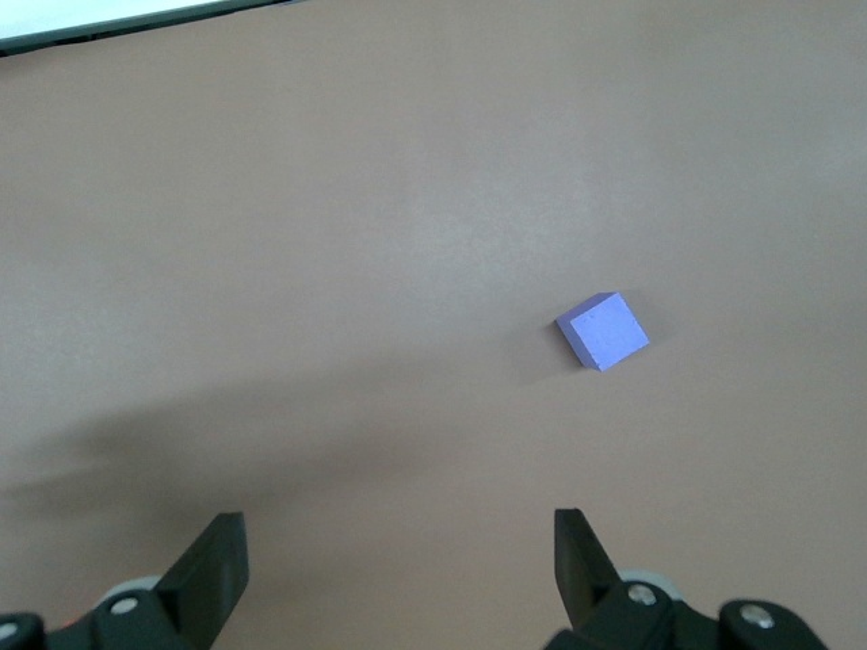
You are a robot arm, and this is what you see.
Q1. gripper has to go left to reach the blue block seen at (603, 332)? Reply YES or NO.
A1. NO

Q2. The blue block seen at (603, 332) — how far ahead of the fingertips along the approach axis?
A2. 36.8 centimeters

